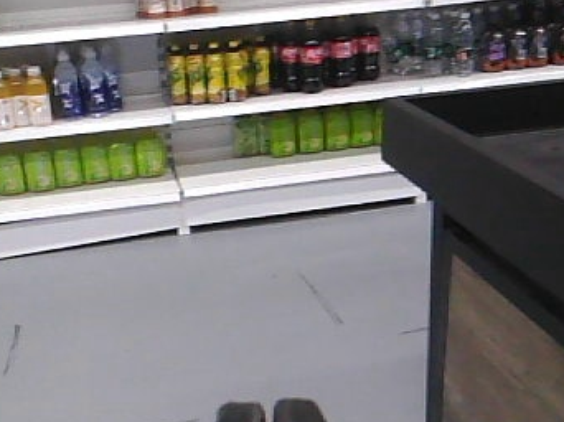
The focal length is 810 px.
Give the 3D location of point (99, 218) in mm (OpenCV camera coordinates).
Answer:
(-626, 26, 2788)

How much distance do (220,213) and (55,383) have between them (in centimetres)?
106.2

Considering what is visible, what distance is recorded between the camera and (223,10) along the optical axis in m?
3.036

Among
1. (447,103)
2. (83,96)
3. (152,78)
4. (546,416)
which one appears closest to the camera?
(546,416)

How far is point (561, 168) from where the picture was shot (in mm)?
1103

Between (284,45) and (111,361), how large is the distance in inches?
56.42

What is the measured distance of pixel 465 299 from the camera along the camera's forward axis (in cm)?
122.3

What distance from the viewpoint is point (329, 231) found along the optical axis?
111.03 inches

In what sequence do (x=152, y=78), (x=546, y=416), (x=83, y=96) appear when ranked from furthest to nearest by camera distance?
1. (x=152, y=78)
2. (x=83, y=96)
3. (x=546, y=416)

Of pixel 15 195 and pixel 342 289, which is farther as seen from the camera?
pixel 15 195

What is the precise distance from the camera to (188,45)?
9.645 feet

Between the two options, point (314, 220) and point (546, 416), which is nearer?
point (546, 416)

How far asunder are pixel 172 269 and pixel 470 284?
1.517m

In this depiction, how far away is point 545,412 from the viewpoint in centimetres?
102.2

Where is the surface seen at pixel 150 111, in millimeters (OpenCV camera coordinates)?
(-457, -346, 2850)

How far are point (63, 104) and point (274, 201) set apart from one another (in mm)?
801

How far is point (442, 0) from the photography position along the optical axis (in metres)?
2.909

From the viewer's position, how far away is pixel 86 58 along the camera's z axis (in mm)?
2795

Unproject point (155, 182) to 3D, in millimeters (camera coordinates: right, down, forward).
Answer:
(-458, -104, 2952)

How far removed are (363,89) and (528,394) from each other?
2037 millimetres

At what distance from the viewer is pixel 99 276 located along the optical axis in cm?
256.8

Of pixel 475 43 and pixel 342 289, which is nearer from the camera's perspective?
pixel 342 289

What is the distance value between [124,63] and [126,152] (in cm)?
35.0
